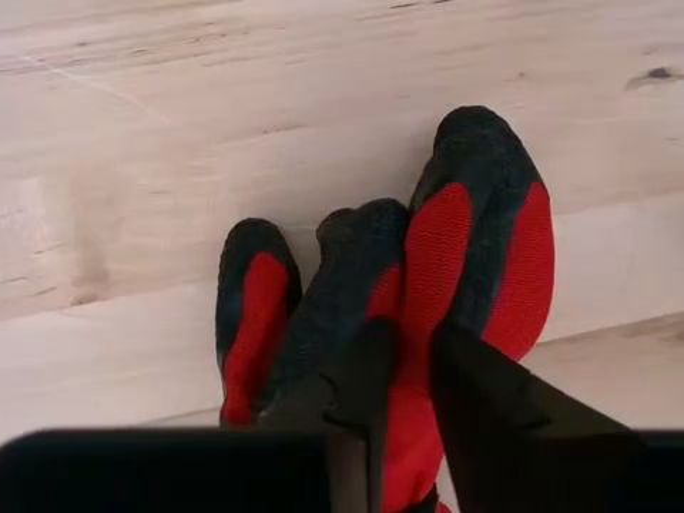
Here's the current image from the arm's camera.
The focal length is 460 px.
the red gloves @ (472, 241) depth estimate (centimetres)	10.5
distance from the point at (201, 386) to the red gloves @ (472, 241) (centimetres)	11.7
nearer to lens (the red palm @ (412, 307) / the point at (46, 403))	red palm @ (412, 307)
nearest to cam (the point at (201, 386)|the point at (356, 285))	point at (356, 285)
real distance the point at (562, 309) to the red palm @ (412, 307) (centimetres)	9.7
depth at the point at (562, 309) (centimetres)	17.0
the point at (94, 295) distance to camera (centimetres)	16.9
